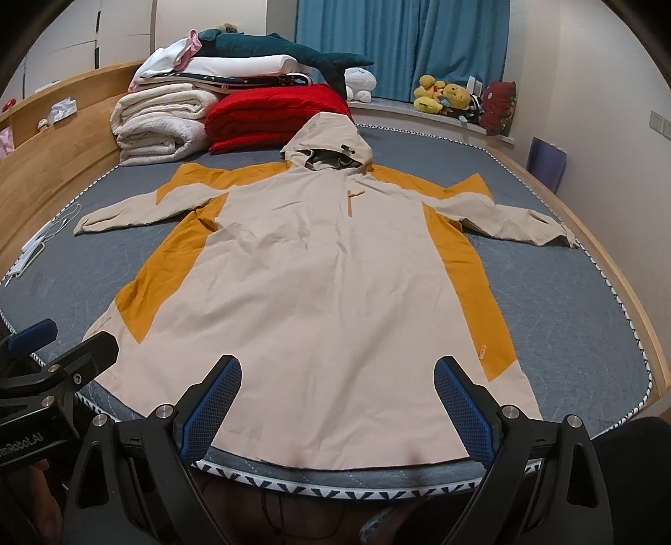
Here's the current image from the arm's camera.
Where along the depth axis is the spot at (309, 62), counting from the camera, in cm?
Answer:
The spot at (309, 62) sits 77.2 cm from the camera.
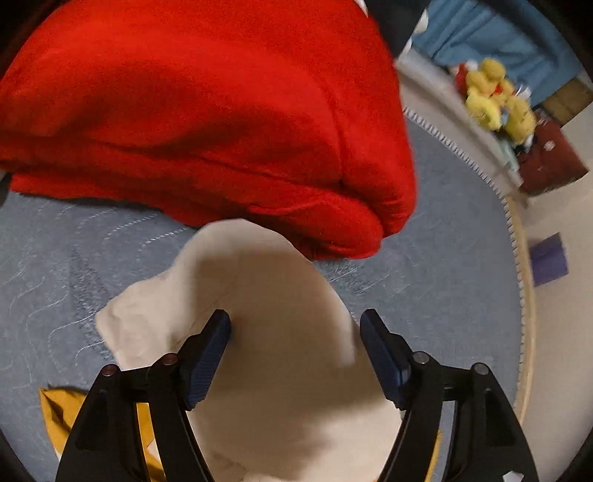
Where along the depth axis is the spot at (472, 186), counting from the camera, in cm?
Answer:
The spot at (472, 186) sits 54.0 cm from the camera.
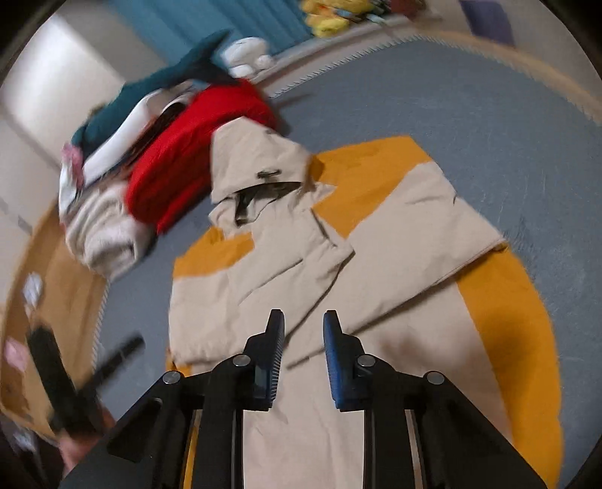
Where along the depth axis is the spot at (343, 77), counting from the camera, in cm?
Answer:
The spot at (343, 77) sits 66.5 cm from the camera.
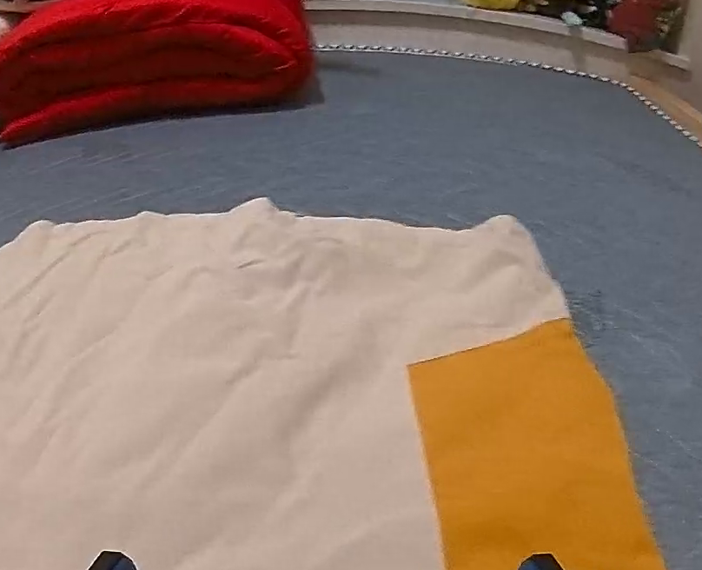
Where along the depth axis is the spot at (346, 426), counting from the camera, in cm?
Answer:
The spot at (346, 426) sits 27.9 cm from the camera.
